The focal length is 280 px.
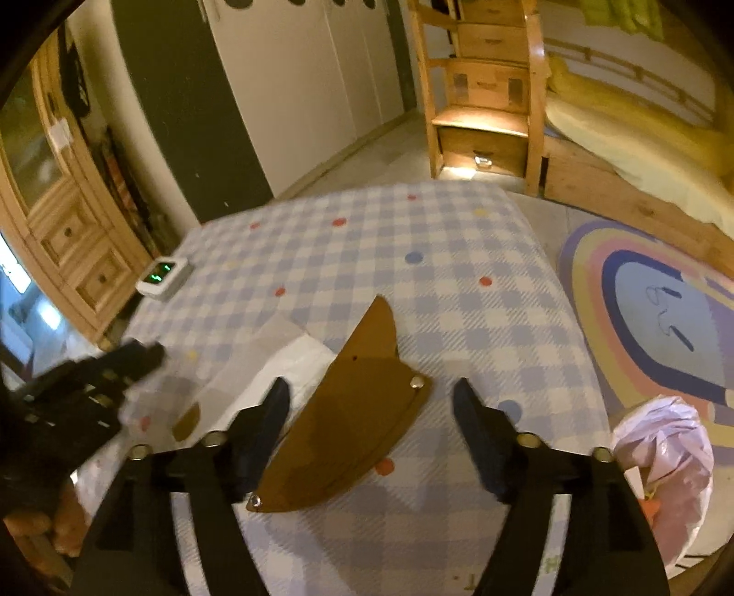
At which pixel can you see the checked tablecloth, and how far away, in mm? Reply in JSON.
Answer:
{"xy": [413, 239], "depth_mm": 234}

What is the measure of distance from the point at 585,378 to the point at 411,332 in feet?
0.39

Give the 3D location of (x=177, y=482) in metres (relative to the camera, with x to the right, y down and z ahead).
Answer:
(-0.057, 0.050, 0.057)

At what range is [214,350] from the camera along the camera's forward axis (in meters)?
0.20

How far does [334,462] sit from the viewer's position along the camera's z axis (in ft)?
0.42

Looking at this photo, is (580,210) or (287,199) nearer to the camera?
(580,210)

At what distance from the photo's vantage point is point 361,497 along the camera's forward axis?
118 millimetres

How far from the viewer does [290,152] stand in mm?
1150

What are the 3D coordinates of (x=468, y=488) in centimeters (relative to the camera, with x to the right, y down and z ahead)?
(4.7, 8.4, 11.1)

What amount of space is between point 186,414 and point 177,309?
0.422 ft

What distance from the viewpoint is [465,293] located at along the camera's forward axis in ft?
0.61

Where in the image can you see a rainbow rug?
(656, 312)

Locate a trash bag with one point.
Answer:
(664, 463)

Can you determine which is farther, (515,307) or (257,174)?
(257,174)

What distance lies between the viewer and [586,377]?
0.14 metres

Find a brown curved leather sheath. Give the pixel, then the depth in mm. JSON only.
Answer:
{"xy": [358, 404], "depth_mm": 144}

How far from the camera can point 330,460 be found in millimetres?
128

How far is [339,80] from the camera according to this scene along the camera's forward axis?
46.83 inches

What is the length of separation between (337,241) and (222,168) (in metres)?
0.97

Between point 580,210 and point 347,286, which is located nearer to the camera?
point 347,286

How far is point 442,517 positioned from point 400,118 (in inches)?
94.46
